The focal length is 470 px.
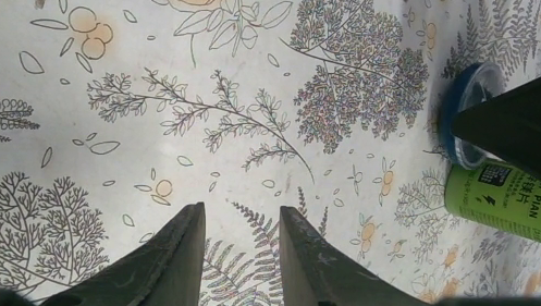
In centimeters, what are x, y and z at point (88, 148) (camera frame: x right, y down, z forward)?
(-6.6, -0.2, 16.5)

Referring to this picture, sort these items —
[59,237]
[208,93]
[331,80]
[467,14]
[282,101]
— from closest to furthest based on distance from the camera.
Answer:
1. [59,237]
2. [208,93]
3. [282,101]
4. [331,80]
5. [467,14]

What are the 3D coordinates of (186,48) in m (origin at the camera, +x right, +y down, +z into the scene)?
(-0.033, -0.041, 0.184)

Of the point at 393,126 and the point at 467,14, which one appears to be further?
the point at 467,14

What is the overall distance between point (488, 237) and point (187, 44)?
365mm

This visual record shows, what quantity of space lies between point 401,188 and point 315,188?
0.287ft

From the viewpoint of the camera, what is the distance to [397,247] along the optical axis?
331 millimetres

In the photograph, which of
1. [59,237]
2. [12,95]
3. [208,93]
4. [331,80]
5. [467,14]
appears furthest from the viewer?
[467,14]

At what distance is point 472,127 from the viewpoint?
28.2 centimetres

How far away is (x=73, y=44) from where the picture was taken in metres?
0.154

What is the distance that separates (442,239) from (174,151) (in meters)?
0.264

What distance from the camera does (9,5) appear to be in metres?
0.139

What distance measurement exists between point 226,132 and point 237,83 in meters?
0.022

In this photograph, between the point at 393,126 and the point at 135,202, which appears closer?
the point at 135,202

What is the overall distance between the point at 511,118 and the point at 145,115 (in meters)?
0.201

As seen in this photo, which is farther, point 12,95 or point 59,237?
point 59,237

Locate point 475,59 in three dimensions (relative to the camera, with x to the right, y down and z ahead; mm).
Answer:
(149, -68, 348)

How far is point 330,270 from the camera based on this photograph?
0.092 m

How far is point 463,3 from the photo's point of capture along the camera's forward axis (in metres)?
0.318

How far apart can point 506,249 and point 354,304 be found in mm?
470

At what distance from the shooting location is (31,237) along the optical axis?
158 mm

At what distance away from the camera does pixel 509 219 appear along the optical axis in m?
0.329

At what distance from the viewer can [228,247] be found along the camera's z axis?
0.727 ft
